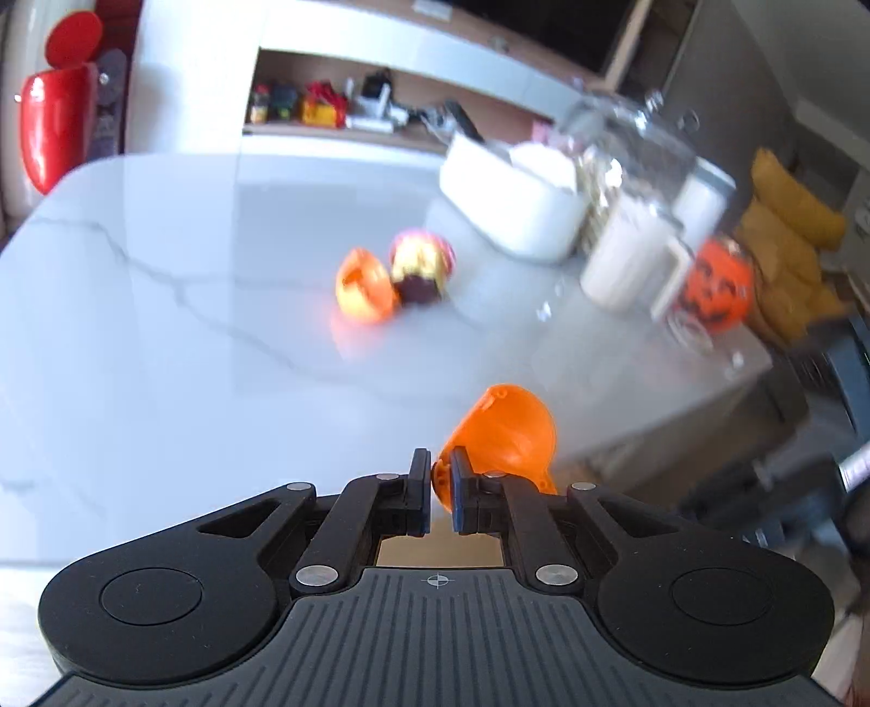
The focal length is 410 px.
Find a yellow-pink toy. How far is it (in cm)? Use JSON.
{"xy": [422, 267], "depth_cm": 30.4}
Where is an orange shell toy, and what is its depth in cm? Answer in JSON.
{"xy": [362, 294], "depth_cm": 28.2}
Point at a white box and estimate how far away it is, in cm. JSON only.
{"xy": [511, 202], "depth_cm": 45.9}
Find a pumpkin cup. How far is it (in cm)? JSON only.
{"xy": [718, 286], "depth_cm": 46.9}
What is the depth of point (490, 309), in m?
0.364
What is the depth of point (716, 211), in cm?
42.4
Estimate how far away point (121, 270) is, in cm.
24.0
